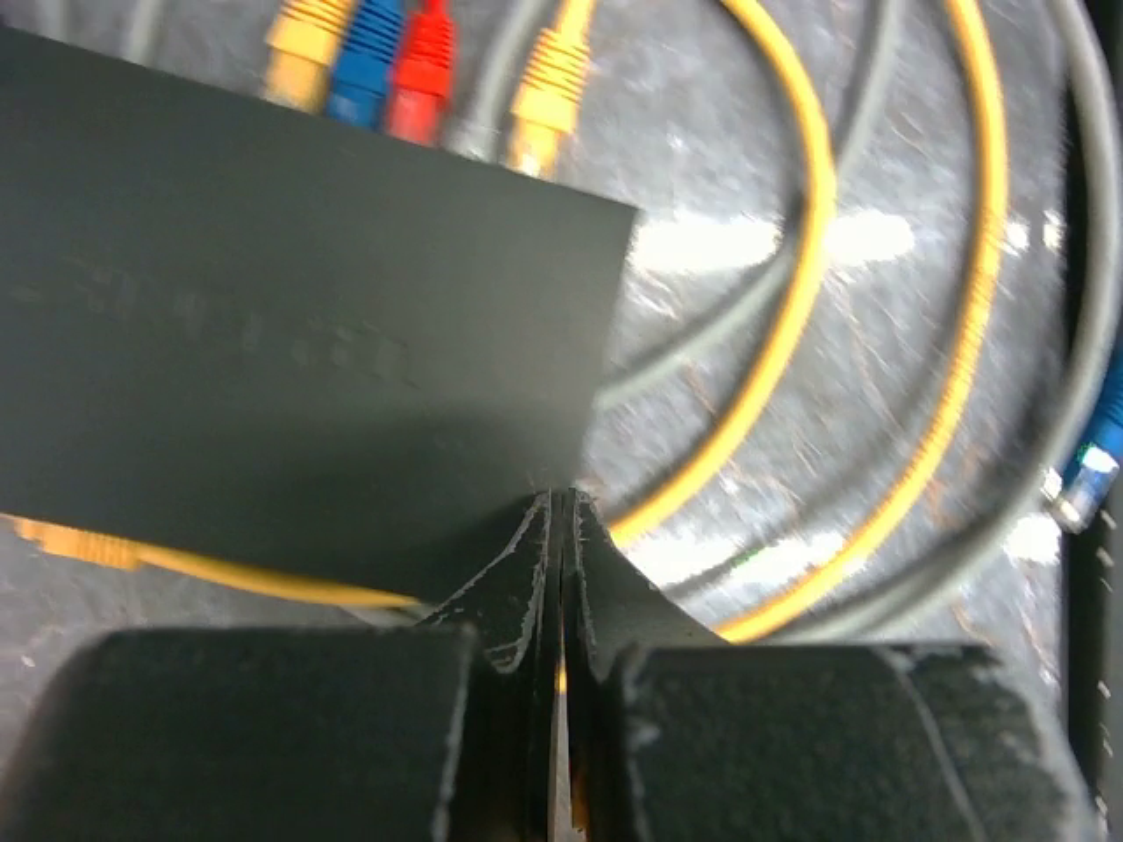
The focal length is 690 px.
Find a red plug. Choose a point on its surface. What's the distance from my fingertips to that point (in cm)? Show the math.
Where the fingertips would meet: pixel (563, 510), depth ~ 14.9 cm
Red plug: pixel (423, 71), depth ~ 16.4 cm
Forward = object depth - fingertip depth = 16.4 - 14.9 = 1.5 cm
Right of the fingertips ~ -3.4 cm
Down from the fingertips ~ -10.3 cm
Total distance = sqrt(forward**2 + right**2 + down**2) = sqrt(1.5**2 + (-3.4)**2 + (-10.3)**2) = 10.9 cm
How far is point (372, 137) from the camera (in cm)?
15.0
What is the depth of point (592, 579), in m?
0.098
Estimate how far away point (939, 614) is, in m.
0.206
